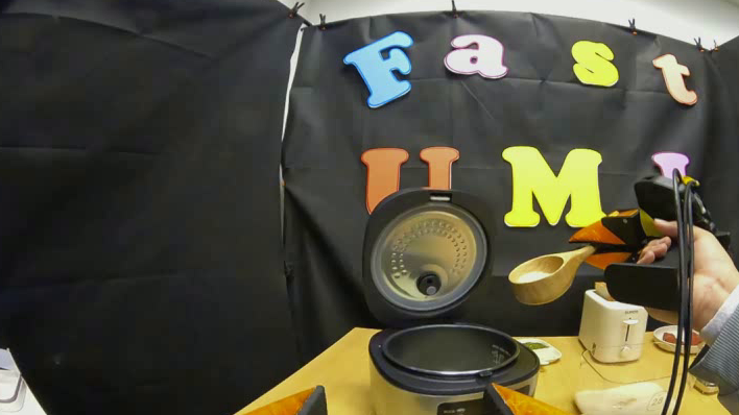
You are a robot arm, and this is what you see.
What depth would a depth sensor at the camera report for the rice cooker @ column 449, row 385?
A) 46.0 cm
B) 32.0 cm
B
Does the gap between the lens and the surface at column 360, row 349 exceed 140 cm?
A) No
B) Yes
A
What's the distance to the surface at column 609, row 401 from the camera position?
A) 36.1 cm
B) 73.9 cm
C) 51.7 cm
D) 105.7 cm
A
